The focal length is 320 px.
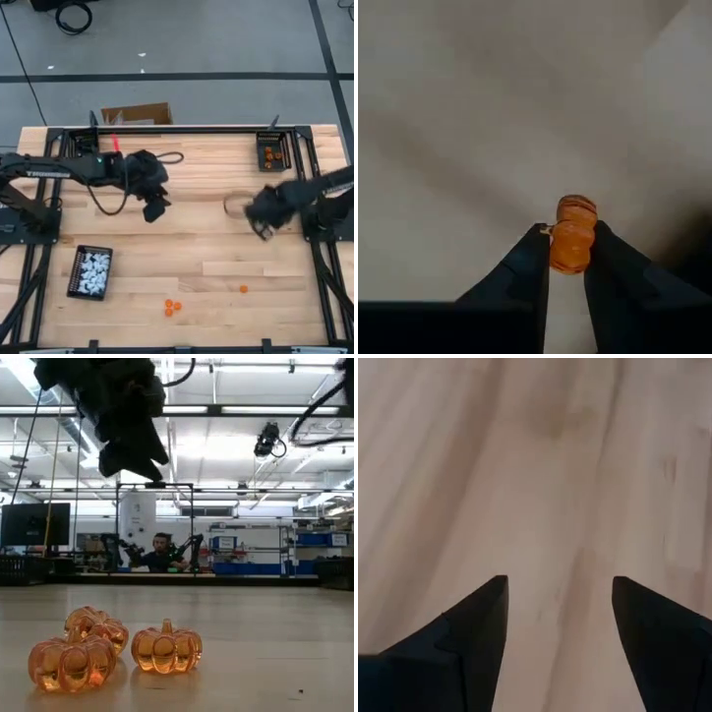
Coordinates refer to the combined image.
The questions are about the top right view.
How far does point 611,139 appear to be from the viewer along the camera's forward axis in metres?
0.172

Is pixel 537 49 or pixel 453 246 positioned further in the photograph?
pixel 453 246

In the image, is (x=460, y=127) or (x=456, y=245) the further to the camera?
(x=456, y=245)

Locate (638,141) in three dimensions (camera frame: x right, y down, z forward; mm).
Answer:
(57, -19, 175)

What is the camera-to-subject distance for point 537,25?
0.148 metres

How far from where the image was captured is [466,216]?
0.568 feet

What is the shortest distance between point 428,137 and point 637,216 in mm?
126

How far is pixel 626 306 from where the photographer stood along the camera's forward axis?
0.217 feet

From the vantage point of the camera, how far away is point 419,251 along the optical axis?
0.175 meters

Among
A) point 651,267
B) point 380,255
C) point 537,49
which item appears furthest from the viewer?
point 380,255

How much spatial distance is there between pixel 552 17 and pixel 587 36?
0.019 m

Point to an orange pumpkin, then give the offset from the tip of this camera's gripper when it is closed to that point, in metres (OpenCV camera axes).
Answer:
[573,234], offset (0.000, -0.003, -0.019)

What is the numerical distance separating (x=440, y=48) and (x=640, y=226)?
0.480 feet

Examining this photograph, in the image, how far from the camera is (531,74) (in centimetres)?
15.4

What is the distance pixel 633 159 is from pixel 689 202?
0.049 m

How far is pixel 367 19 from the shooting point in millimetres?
136

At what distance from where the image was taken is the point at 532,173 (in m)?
0.171

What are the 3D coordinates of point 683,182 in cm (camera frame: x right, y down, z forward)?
(8.7, 0.3, 18.8)
